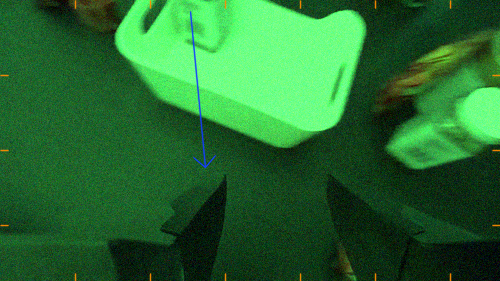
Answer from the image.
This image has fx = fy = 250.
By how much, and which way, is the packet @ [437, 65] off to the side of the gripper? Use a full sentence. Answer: Measured sideways from the fingers, the position of the packet @ [437, 65] is 164 mm to the right.
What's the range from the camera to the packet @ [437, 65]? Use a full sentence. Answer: The packet @ [437, 65] lies at roughly 236 mm from the camera.
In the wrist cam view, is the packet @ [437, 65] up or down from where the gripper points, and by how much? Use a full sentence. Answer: To line the gripper up with the packet @ [437, 65] in its own frame, it must move 43 mm up.
